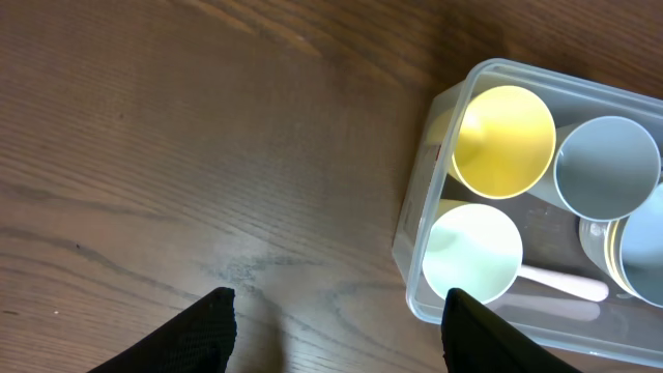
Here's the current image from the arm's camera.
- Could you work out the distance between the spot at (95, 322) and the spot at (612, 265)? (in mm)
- 480 millimetres
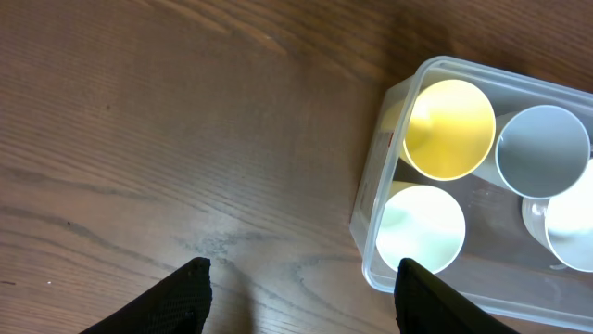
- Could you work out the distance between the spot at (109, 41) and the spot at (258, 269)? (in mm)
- 275 millimetres
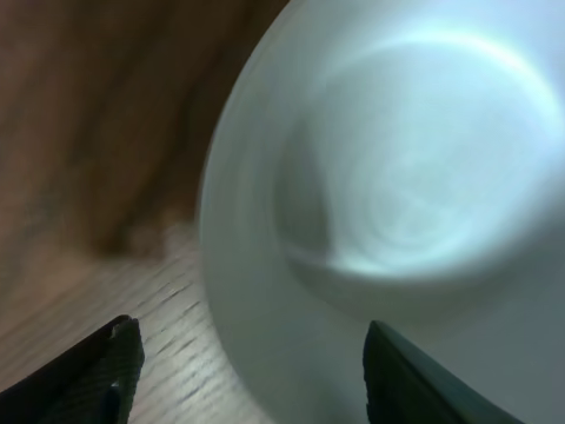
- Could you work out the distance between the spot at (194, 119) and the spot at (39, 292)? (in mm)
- 73 millimetres
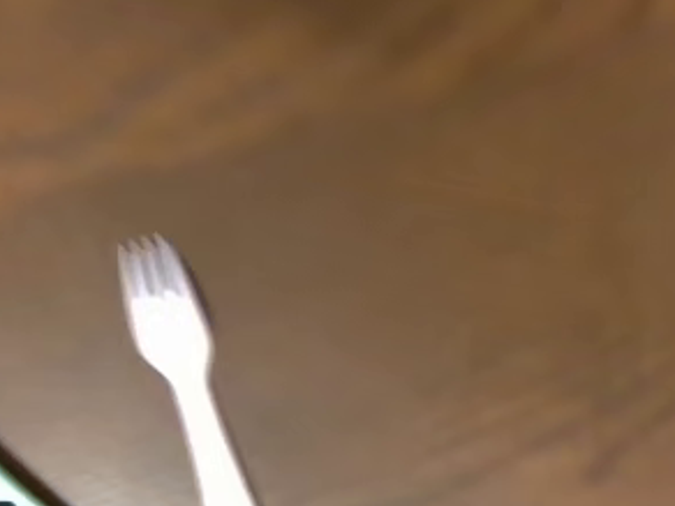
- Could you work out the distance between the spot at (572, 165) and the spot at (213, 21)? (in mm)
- 157 millimetres
